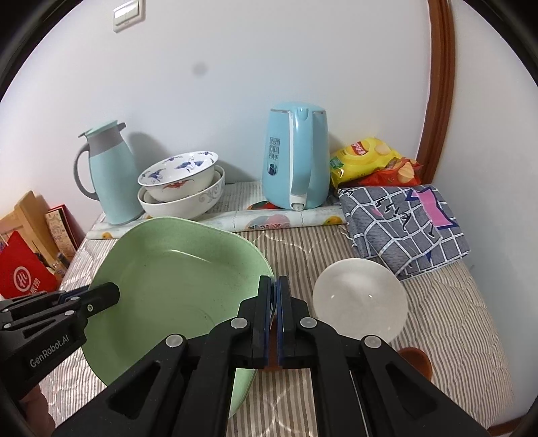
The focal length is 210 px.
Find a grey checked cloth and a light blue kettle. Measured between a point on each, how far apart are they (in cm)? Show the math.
Grey checked cloth: pixel (408, 229), depth ≈ 32.5 cm
Light blue kettle: pixel (296, 175), depth ≈ 31.0 cm
Gap in the image plane ≈ 23.0 cm
Depth gap = 32.5 - 31.0 = 1.5 cm
Distance = √(gap in the image plane² + depth gap²) = √(23.0² + 1.5²) = 23.0 cm
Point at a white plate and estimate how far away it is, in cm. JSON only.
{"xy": [359, 296], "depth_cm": 25.5}
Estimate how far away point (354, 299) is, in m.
0.255
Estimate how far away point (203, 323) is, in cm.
13.7
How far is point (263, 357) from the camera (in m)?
0.063
